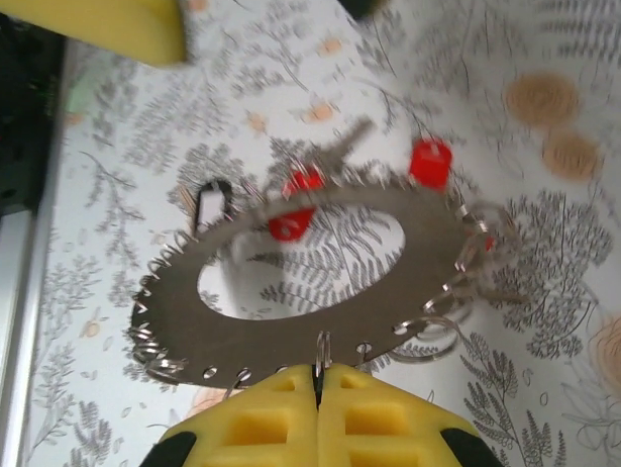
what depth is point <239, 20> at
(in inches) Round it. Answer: 12 inches
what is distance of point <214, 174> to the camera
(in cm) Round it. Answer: 25 centimetres
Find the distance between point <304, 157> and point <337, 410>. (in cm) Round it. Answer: 19 centimetres
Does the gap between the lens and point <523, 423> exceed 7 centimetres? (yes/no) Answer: Yes
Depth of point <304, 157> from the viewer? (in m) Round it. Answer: 0.25 metres
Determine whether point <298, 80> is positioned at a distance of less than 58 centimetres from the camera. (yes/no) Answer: Yes
